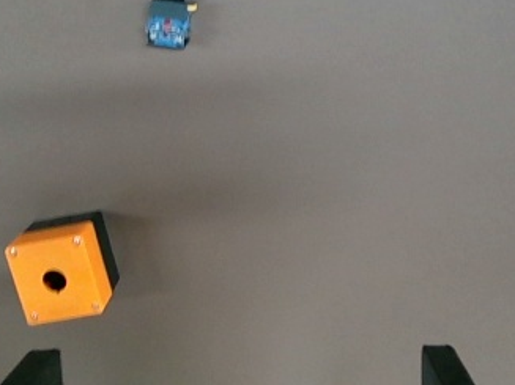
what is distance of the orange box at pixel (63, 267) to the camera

About 54.0 centimetres from the camera.

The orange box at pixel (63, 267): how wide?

About 8.7 centimetres.

